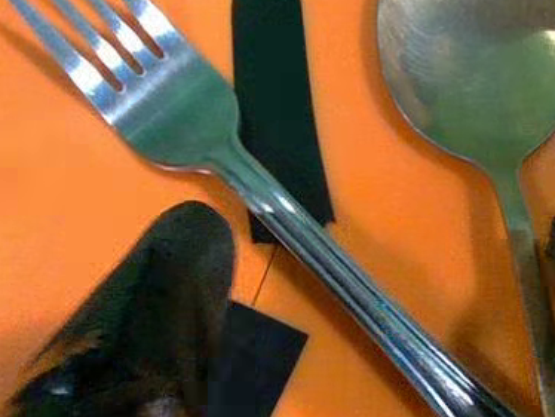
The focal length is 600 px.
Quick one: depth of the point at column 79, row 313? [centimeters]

7.5 cm.

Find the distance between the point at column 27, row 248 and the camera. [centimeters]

12.9 cm.

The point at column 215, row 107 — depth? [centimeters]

12.7 cm.

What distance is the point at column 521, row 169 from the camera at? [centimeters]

11.7 cm.

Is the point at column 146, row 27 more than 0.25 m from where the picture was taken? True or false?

False.

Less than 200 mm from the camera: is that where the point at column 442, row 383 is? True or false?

True.

